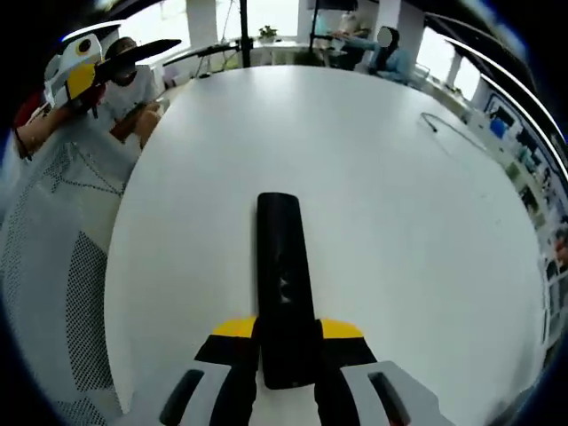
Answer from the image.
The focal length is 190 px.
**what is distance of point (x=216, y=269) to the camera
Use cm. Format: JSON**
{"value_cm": 14.2}

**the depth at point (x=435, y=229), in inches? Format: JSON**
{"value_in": 6.5}

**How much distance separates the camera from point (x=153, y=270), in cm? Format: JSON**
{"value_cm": 13.8}

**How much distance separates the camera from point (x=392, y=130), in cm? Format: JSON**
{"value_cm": 26.9}

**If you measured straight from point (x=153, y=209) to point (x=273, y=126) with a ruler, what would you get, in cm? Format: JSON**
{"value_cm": 19.6}

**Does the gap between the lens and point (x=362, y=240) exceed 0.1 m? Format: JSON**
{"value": true}

